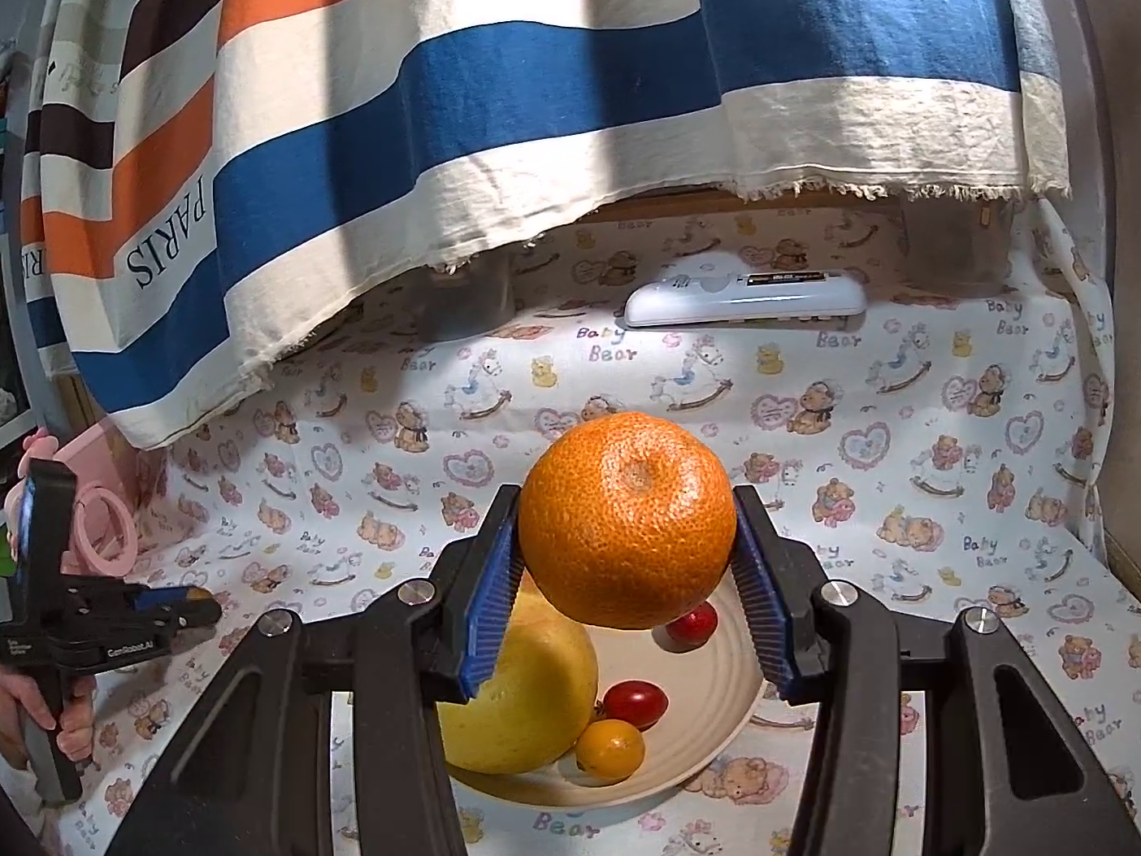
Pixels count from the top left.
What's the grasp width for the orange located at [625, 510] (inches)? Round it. 2
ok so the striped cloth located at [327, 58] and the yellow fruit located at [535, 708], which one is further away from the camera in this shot striped cloth
